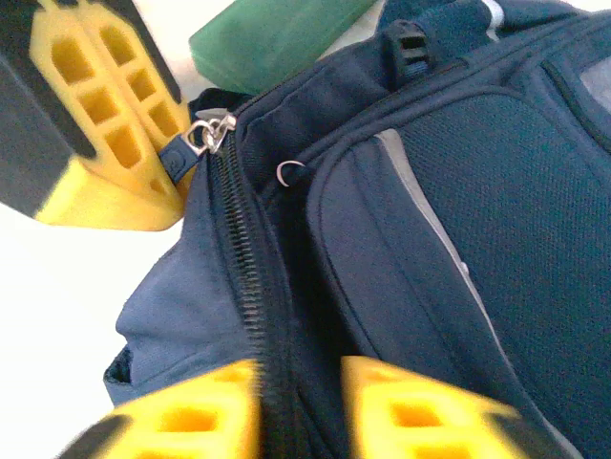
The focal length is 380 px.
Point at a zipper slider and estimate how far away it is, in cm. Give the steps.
Position in the image: (181, 153)
Edges: (165, 168), (233, 116)
Size in the image = √((233 − 165)² + (168 − 116)²) = 86 px
Physical size ≈ 2.7 cm
Depth = focal length × physical size / size in the image = 380 × 2.7 / 86 = 11.9 cm
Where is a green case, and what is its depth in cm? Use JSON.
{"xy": [260, 42], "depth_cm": 26.8}
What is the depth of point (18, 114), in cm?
8.6
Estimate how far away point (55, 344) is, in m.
0.211
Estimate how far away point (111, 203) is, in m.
0.106
